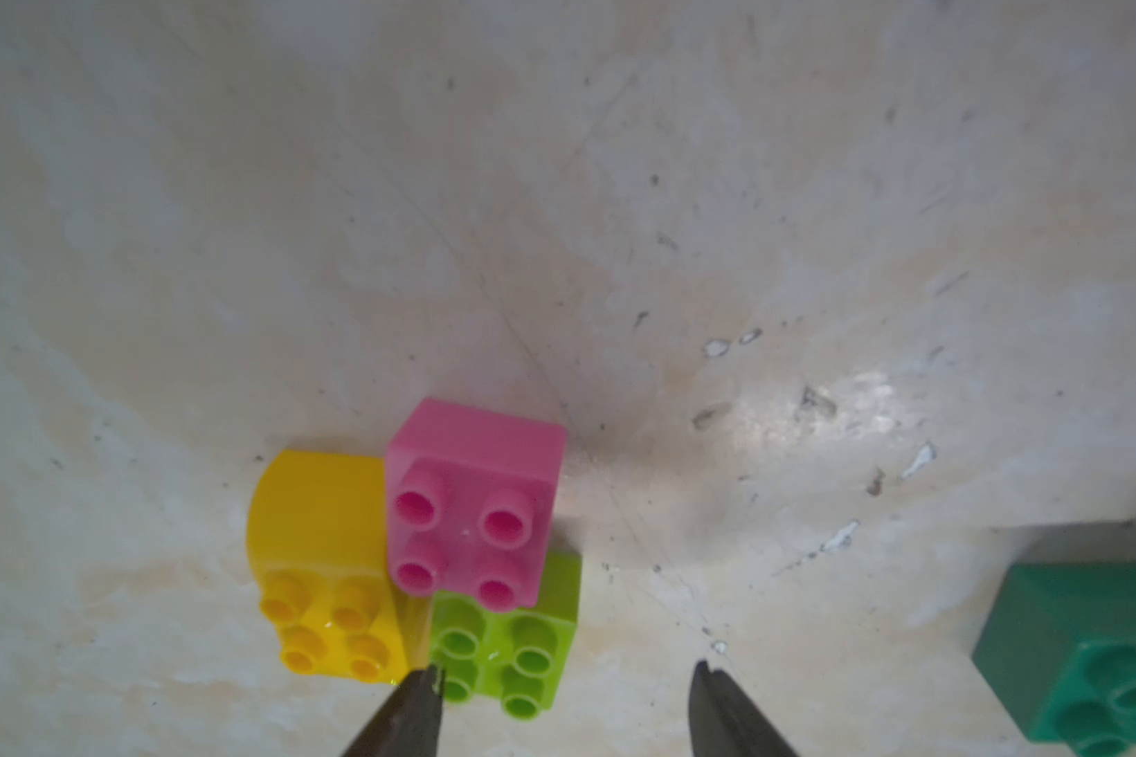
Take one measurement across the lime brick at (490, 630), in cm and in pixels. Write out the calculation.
True size ≈ 3.0 cm
Opposite edges: (432, 626), (574, 637)
Size in pixels = √((574 − 432)² + (637 − 626)²) = 142 px
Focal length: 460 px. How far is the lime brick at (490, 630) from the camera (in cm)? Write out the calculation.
Depth = focal length × true size ÷ size in pixels = 460 × 3.0 ÷ 142 = 9.7 cm
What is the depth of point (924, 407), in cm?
8.4
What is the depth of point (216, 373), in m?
0.098
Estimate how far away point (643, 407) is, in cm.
9.1
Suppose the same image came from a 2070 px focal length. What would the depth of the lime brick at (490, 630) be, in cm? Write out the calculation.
Depth = focal length × true size ÷ size in pixels = 2070 × 3.0 ÷ 142 = 43.7 cm
